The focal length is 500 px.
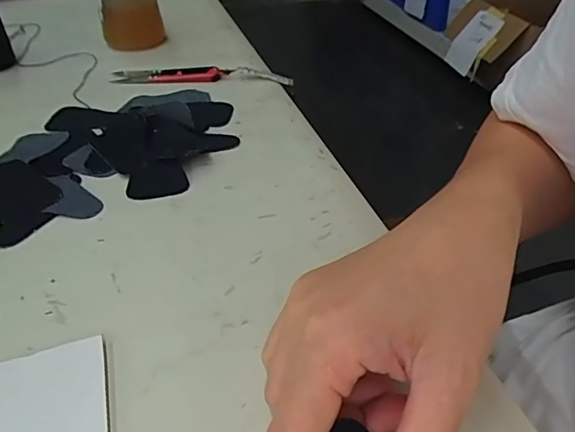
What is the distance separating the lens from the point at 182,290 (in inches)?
11.03

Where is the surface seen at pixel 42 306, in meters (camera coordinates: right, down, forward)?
(-0.132, 0.049, 0.273)

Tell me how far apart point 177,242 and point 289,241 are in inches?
2.70

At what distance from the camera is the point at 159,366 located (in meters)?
0.24

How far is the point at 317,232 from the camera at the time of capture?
31.8 cm

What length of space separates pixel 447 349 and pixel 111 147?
0.983ft

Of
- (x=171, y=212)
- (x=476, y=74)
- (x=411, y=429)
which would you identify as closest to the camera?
(x=411, y=429)

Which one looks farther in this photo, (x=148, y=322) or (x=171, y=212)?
(x=171, y=212)

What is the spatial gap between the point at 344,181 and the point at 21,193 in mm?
219

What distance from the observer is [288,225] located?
1.056 ft

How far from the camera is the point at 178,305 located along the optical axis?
0.892 feet

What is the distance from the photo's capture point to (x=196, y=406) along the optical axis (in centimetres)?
22.8

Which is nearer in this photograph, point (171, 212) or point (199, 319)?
point (199, 319)

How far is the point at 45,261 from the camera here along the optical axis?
11.78 inches

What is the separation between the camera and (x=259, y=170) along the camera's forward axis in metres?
0.37

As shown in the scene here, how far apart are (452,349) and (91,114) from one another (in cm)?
37.2

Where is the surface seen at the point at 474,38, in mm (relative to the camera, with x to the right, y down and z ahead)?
(671, -635, 1803)

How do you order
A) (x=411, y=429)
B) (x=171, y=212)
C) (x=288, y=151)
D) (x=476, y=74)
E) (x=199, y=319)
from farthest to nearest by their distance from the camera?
(x=476, y=74)
(x=288, y=151)
(x=171, y=212)
(x=199, y=319)
(x=411, y=429)

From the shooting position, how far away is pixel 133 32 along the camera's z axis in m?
0.59

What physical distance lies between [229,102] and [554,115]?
0.888 ft

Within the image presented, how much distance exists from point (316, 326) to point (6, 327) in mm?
179

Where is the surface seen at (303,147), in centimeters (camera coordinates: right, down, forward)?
(1.3, -5.3, 39.0)
